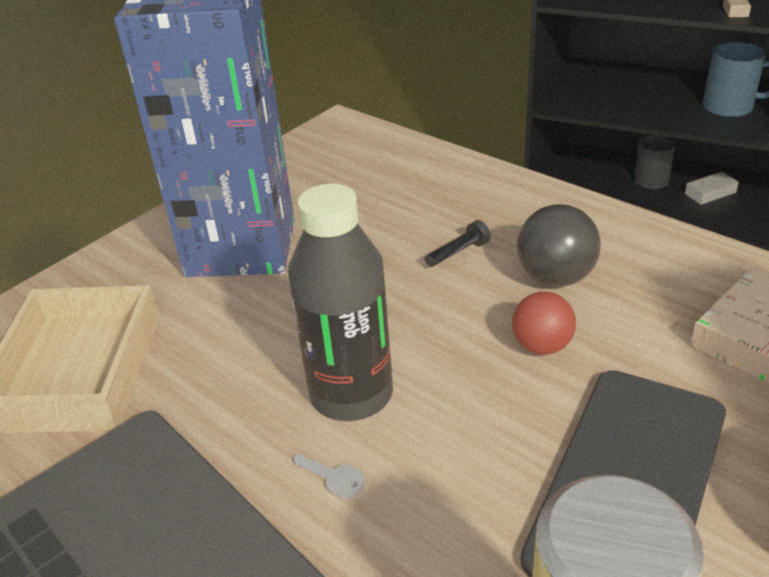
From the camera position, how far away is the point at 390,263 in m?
0.615

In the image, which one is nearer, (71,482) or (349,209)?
(349,209)

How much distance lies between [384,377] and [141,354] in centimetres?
16.9

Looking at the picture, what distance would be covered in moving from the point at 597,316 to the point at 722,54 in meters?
1.179

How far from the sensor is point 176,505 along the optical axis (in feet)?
1.447

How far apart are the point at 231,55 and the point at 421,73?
2304 mm

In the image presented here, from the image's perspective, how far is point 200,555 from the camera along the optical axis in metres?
0.416

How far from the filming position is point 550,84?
167.1cm

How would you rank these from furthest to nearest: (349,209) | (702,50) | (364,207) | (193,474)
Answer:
(702,50) → (364,207) → (193,474) → (349,209)

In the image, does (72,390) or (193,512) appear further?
(72,390)

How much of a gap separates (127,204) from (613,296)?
6.085 feet

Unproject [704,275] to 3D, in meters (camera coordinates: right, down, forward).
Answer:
(0.223, -0.009, 0.581)

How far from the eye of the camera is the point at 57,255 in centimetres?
204.6

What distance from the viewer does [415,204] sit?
674mm

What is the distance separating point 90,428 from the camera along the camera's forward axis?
1.645ft

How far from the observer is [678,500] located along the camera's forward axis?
1.403ft

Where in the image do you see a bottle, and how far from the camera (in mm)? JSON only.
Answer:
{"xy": [340, 308], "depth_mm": 441}

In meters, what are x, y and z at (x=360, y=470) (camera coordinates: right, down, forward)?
(-0.014, 0.101, 0.462)
